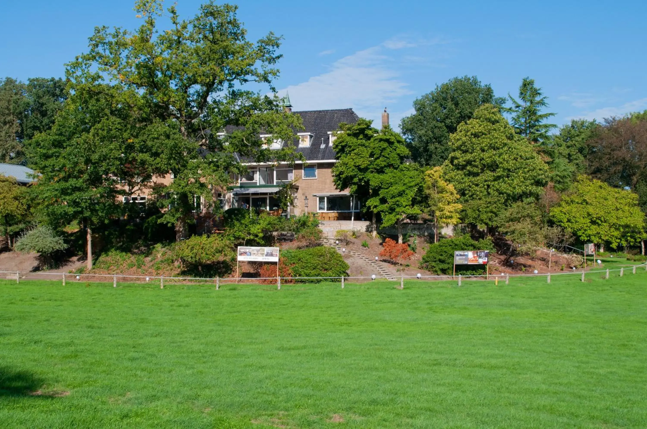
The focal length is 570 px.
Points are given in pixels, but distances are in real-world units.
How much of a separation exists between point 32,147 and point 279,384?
120 feet

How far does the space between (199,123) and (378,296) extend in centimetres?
1888

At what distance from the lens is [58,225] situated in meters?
40.7

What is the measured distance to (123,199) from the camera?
2151 inches

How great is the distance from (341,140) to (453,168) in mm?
9849

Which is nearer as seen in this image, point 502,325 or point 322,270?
point 502,325

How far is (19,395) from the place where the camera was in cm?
1026

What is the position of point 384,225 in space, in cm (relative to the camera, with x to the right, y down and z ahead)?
(469, 83, 4325)

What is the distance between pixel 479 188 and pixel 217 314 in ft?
92.1

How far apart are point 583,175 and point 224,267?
35.6 meters

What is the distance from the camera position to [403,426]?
9.77m

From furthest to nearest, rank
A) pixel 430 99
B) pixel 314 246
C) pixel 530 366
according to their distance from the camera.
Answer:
pixel 430 99 → pixel 314 246 → pixel 530 366

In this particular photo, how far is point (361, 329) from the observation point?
21.0 m

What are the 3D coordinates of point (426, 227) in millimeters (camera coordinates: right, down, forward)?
(8687, 1103, 47844)

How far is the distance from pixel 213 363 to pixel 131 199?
35173 millimetres

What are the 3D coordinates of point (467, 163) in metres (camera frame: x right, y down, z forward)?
(11.83, -4.24, 46.66)

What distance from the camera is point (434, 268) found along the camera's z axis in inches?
1516

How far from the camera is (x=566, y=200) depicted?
48.7m

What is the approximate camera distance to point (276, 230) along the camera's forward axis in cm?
4388

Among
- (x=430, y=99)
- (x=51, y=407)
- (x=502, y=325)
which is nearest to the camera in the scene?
(x=51, y=407)

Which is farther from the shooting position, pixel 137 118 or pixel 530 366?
pixel 137 118

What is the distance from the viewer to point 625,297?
31.0 metres
